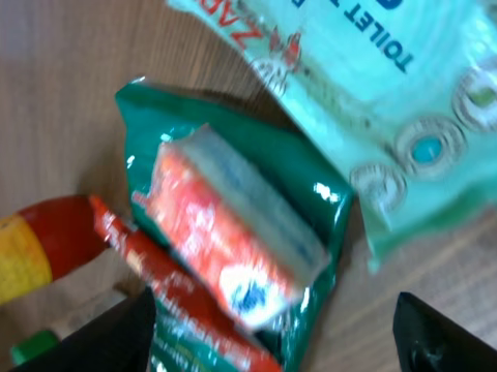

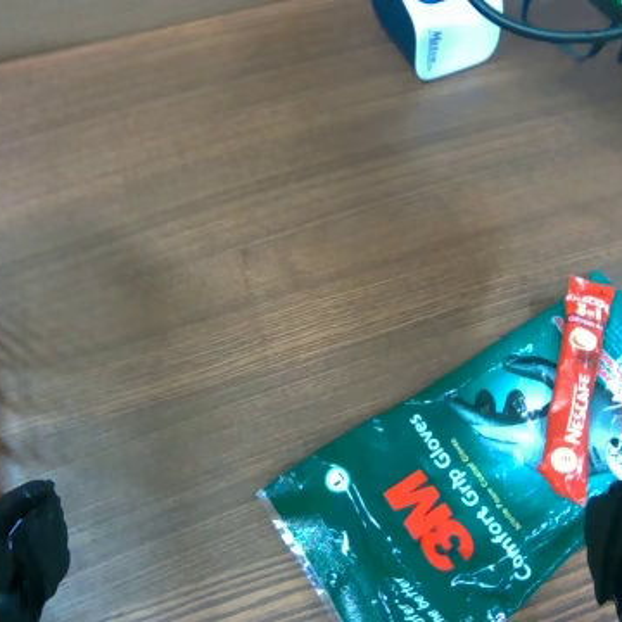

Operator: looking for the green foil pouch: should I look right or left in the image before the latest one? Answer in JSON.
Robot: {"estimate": "left"}
